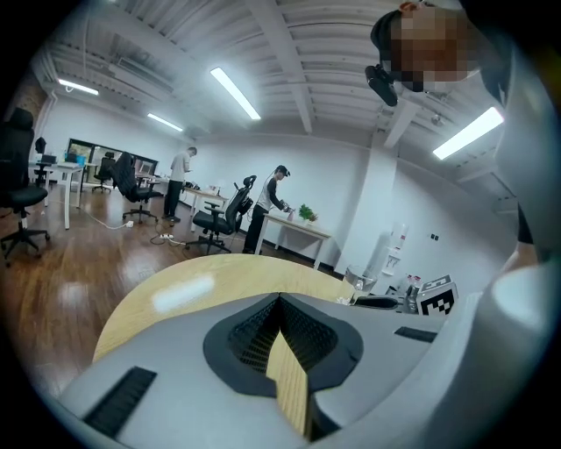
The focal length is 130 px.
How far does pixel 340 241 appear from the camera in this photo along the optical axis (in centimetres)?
241.1

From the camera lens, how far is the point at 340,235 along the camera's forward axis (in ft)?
7.90

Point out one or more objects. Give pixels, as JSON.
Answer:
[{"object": "bare tabletop", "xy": [202, 290]}]

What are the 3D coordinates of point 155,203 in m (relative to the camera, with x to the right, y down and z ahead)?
(-3.434, -0.580, 2.891)

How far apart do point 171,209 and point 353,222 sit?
11.543 feet

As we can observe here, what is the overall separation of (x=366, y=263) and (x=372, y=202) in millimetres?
1112

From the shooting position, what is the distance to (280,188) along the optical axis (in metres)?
2.83

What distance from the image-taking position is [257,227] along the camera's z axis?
2007mm

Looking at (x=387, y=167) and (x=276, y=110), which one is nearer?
(x=387, y=167)

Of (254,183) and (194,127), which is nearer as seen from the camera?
(254,183)

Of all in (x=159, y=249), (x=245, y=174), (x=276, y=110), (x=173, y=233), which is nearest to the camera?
(x=159, y=249)

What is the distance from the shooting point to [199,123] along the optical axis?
3110 mm

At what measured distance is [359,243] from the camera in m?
2.15

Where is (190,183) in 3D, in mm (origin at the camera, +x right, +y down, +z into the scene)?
(-1749, -795, 2293)

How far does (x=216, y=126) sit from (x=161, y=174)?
2.56 metres

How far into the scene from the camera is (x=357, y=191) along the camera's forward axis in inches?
89.38

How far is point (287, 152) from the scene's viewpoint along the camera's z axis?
2.74m

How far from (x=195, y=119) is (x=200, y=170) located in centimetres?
159.3
